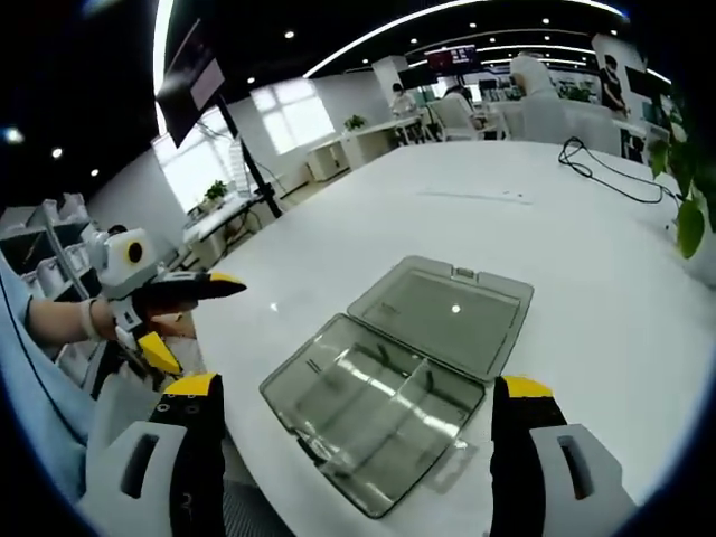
Question: farther from camera: the box at (442, 314) or the surface at (175, 236)? Reply in plain English.
Answer: Farther: the surface at (175, 236)

Question: is the surface at (210, 172) further away than 2000mm from cam
Write 1 for yes and 0 for no.
Answer: 1

Question: What is the distance between the camera and the surface at (195, 215)? Reply in plain English.
Answer: Somewhere near 3012mm.

Question: Along the viewing direction, how far away is the surface at (467, 327)? Reply in plain English.
Answer: It's 195mm away.

Question: which one closer to camera, the surface at (491, 301) or the surface at (441, 359)? Reply in plain English.
Answer: The surface at (441, 359), by the look of it.

